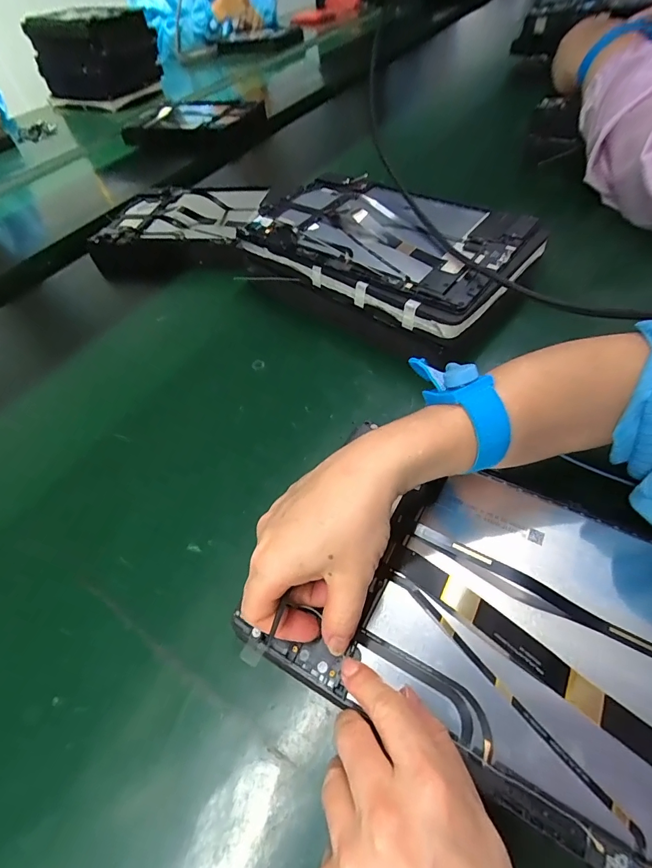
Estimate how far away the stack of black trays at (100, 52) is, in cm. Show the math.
Endpoints: (25, 35), (157, 35)
Actual size ≈ 28.4 cm
Size in the image = 157 − 25 = 132 px
Focal length ≈ 410 px
Depth = focal length × actual size ÷ size in the image = 410 × 28.4 ÷ 132 = 88.2 cm
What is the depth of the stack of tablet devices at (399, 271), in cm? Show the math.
Endpoints: (237, 233), (516, 298)
Actual size ≈ 27.4 cm
Size in the image = √((516 − 237)² + (298 − 233)²) = 286 px
Depth = focal length × actual size ÷ size in the image = 410 × 27.4 ÷ 286 = 39.3 cm
